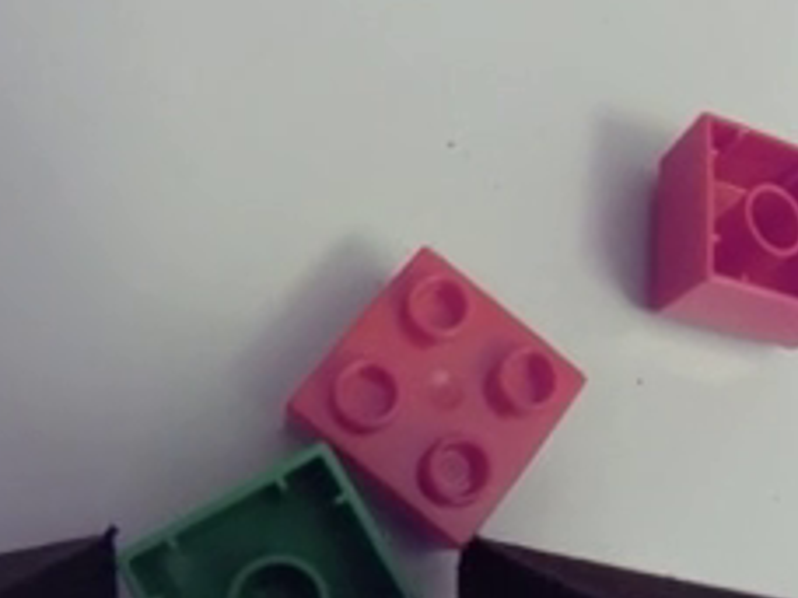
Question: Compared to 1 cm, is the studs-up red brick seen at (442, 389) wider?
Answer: yes

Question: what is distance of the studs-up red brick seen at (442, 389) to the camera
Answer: 11.0 cm

